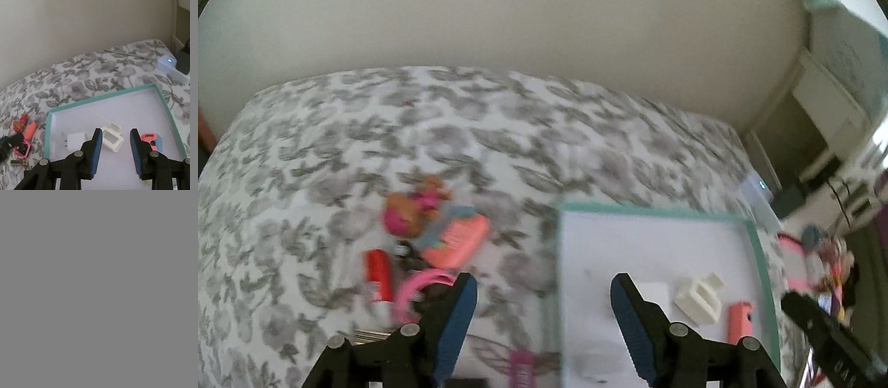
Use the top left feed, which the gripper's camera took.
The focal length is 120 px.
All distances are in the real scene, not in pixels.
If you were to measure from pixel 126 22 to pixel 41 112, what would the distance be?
0.466 m

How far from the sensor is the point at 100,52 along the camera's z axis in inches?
17.91

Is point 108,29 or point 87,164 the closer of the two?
point 87,164

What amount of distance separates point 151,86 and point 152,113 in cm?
6.8

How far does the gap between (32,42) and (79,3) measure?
0.911ft

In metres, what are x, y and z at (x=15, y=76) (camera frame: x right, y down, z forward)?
(-0.501, -0.119, 0.607)

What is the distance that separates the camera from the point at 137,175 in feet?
0.574

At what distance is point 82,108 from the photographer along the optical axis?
0.307 m

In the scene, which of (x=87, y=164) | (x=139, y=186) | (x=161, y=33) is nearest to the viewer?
(x=87, y=164)

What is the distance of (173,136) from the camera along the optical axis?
18.9 centimetres

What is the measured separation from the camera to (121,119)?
0.847ft

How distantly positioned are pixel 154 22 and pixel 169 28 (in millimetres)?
84

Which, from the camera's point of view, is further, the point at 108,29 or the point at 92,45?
the point at 92,45

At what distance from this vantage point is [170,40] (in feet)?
1.428

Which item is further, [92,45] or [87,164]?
[92,45]

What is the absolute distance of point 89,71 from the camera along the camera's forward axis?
40.3 centimetres

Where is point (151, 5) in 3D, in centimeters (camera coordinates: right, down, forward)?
(20.5, -37.1, 33.1)

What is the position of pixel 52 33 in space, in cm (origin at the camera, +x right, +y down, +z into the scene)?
(-19.7, -27.0, 44.6)

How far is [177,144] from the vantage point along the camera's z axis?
0.177 metres

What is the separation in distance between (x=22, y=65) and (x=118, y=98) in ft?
1.867

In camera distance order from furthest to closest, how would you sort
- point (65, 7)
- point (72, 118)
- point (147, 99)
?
point (65, 7), point (72, 118), point (147, 99)

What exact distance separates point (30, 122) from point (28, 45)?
0.376 m

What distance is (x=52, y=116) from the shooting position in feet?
1.027
